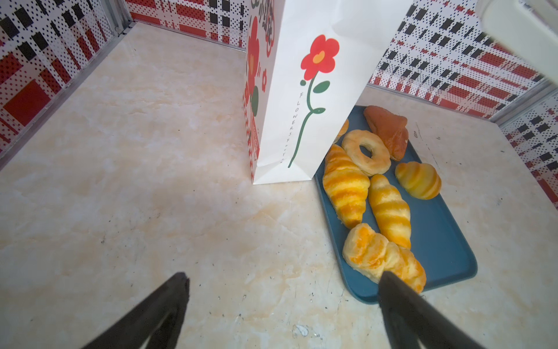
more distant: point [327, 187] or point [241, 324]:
point [327, 187]
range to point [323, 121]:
0.229 m
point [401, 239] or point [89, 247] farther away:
point [401, 239]
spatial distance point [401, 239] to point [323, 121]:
0.226 m
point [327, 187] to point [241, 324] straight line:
0.218 m
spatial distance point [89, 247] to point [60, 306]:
0.056 m
